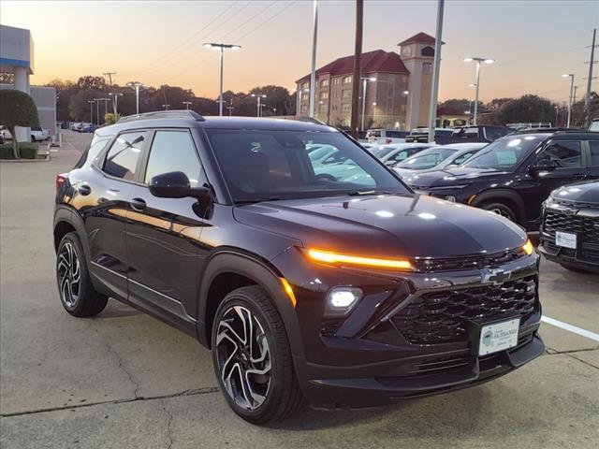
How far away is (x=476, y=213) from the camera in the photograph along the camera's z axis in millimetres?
3346

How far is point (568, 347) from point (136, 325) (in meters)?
3.58

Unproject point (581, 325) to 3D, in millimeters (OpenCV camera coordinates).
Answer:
(2492, 889, 5012)

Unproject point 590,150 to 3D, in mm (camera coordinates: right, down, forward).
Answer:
(4573, -1171, 8930)

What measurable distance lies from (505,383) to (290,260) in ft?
6.22

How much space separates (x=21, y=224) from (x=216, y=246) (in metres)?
8.25

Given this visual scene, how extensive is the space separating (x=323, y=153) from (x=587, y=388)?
94.4 inches

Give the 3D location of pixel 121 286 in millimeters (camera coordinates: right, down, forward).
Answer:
(-1376, 480, 4379)

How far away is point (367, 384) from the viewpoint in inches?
105

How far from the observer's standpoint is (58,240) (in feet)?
18.6

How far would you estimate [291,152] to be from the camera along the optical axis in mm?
4113

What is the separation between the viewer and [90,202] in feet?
15.8

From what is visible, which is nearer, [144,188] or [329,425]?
[329,425]

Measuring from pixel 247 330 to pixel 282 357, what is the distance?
34cm

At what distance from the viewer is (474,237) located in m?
2.93

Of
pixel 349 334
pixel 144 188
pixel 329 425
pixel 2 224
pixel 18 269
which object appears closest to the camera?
pixel 349 334

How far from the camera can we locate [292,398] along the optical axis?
9.58 ft

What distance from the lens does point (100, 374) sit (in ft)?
12.9

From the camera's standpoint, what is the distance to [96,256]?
186 inches

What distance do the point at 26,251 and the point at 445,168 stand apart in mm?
6598

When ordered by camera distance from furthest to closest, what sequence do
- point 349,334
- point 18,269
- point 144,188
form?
point 18,269
point 144,188
point 349,334

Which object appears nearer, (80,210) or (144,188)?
(144,188)

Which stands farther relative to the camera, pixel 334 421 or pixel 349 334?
pixel 334 421
